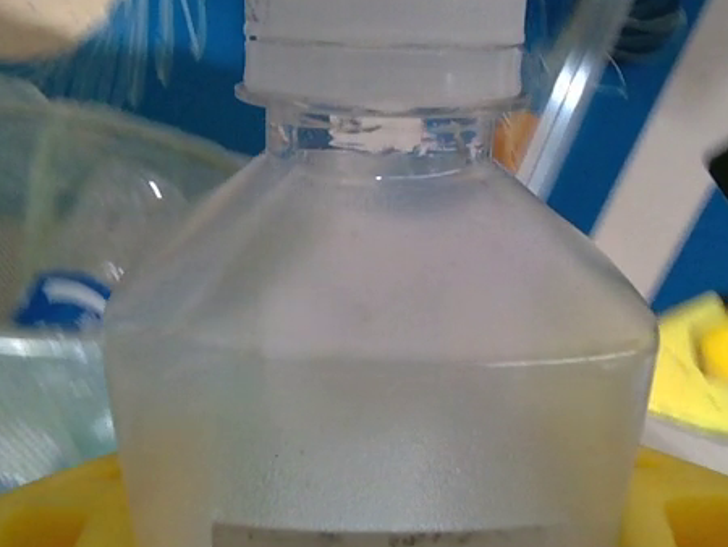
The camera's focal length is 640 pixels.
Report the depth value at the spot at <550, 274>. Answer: 6.8 cm.
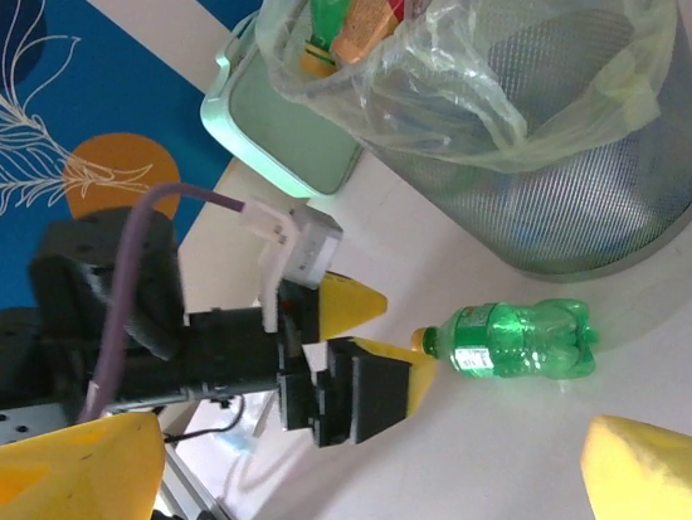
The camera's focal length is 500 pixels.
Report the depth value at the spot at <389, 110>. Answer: 26.1 cm.
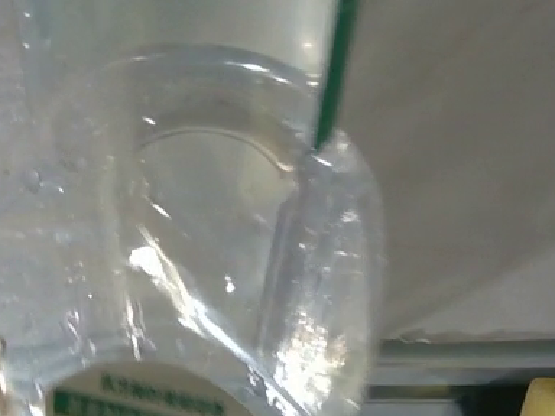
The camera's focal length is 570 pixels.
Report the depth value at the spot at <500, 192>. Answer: 11.7 cm.
